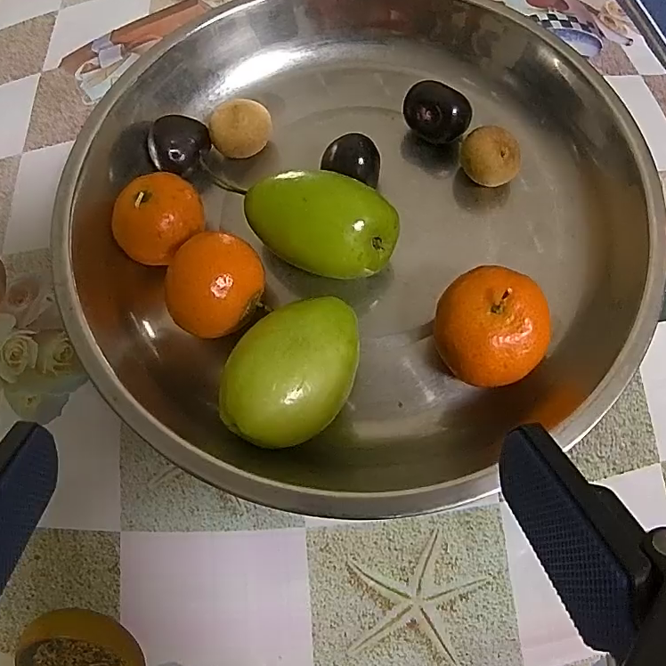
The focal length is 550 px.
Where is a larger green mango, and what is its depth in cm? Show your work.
Pixel: (323, 222)
Edges: (245, 196), (394, 246)
Span in the image = √((394 − 245)² + (246 − 196)²) = 157 px
Actual span ≈ 5.7 cm
Distance = focal length × actual span / span in the image = 550 × 5.7 / 157 = 20.0 cm
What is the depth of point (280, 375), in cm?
15.9
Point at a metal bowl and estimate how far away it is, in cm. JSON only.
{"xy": [333, 53], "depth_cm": 25.2}
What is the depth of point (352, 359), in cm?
16.9
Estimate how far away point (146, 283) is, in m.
0.211
